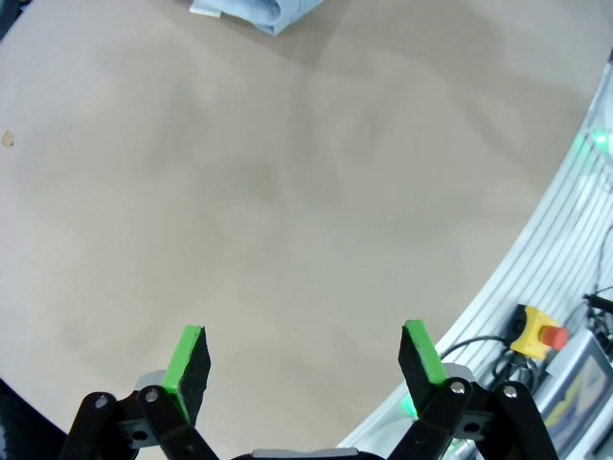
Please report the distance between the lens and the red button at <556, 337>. ~442 millimeters
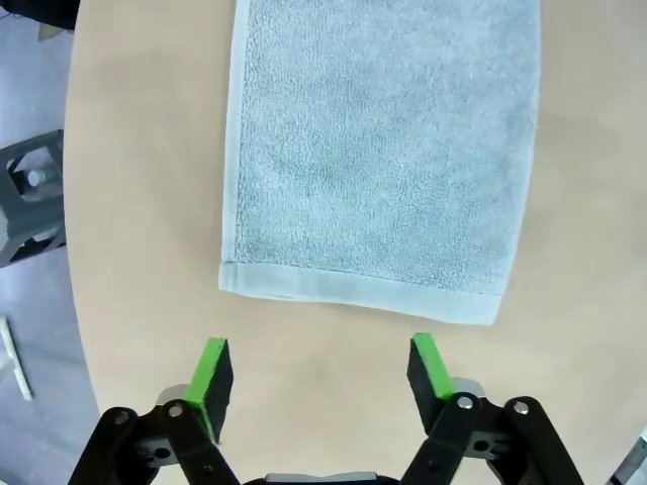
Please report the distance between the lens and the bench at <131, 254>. ~204 millimeters
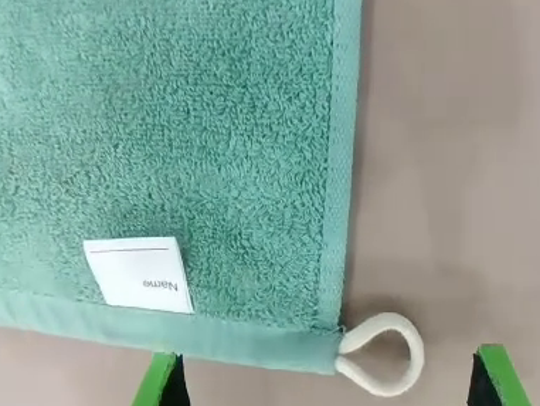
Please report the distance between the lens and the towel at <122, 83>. ~155 millimeters
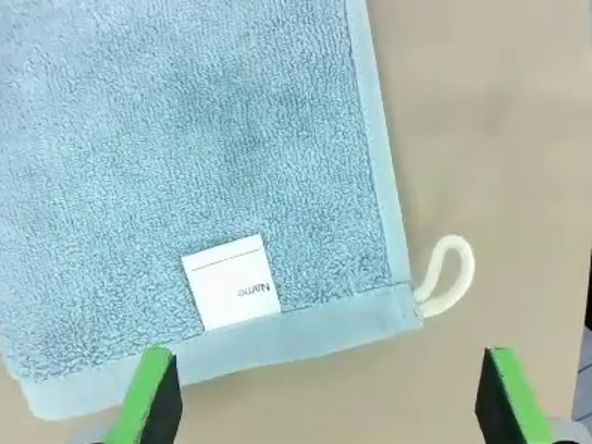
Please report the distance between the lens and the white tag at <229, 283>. ~210 millimeters
